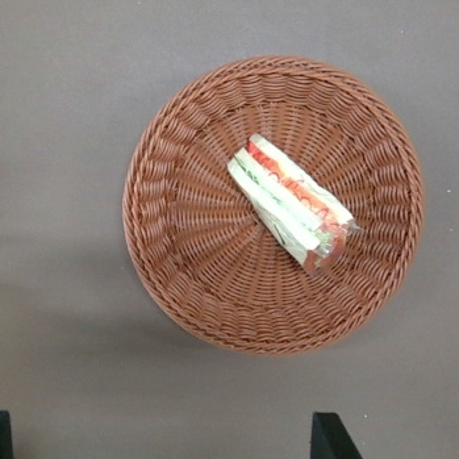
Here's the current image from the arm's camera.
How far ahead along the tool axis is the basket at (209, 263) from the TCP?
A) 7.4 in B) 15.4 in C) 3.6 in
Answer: B)
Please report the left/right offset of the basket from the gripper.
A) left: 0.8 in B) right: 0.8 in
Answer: B)
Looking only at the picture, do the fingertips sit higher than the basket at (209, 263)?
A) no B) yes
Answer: A)
